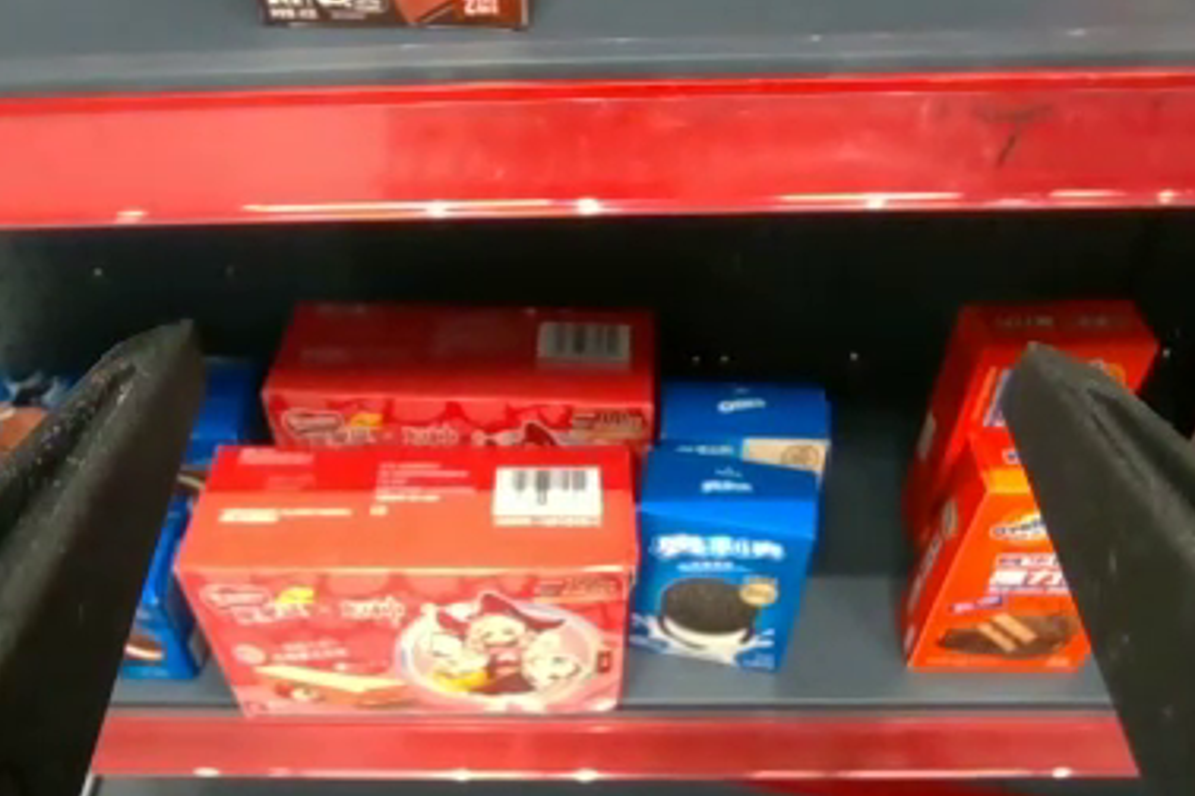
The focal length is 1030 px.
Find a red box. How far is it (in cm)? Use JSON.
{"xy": [406, 576], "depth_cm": 53.5}
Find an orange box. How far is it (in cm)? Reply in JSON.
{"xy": [987, 614], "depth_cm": 59.8}
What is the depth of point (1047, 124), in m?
0.32
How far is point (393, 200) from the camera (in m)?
0.33
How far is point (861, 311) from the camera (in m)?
0.78
